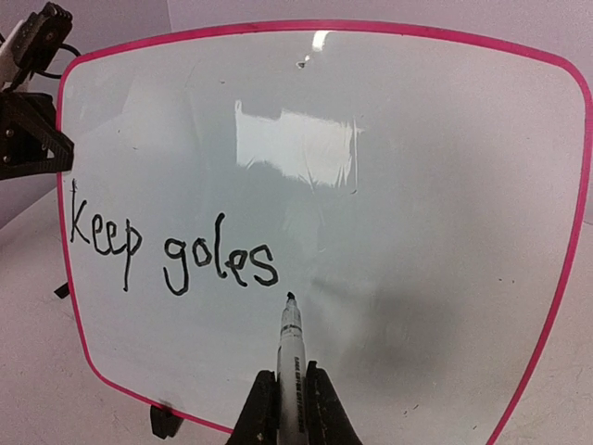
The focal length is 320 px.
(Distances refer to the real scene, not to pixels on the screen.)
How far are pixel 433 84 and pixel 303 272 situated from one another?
0.377ft

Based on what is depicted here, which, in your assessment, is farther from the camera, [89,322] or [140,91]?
[89,322]

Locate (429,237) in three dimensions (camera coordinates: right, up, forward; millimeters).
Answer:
(69, -7, 147)

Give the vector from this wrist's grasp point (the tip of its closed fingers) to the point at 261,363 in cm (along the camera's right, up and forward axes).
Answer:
(-2.0, -3.6, 9.3)

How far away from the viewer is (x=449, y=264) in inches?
5.78

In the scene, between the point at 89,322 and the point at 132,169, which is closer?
the point at 132,169

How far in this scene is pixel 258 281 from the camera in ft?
0.572

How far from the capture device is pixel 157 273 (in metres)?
0.192

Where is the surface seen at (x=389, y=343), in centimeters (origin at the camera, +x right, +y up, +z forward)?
(5.6, -6.6, 16.3)

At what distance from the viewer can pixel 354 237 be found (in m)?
0.156

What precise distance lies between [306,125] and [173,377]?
19.9 cm

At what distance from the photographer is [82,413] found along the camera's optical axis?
0.764 ft

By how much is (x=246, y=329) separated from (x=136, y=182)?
113 mm

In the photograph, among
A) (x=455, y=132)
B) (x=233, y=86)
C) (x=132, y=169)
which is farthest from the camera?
(x=132, y=169)

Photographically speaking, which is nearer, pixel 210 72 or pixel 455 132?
pixel 455 132

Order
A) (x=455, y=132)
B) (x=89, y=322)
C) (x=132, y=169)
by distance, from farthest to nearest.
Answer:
(x=89, y=322) → (x=132, y=169) → (x=455, y=132)

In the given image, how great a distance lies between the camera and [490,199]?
135mm

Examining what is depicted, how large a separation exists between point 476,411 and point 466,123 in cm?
17.5

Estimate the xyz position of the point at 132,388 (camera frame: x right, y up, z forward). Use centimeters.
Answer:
(-13.7, -14.3, 23.0)

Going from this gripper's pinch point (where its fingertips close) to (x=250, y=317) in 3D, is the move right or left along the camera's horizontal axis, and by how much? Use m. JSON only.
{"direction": "left", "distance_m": 0.025}

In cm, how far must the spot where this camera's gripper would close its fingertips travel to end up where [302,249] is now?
8.0

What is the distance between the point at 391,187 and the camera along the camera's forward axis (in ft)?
0.481

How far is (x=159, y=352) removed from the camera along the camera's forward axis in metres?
0.209

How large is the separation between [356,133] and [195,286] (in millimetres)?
127

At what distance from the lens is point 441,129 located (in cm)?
13.5

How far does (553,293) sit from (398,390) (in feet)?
0.354

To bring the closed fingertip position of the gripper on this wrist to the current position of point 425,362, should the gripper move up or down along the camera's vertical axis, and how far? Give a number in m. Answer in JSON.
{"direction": "down", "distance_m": 0.028}
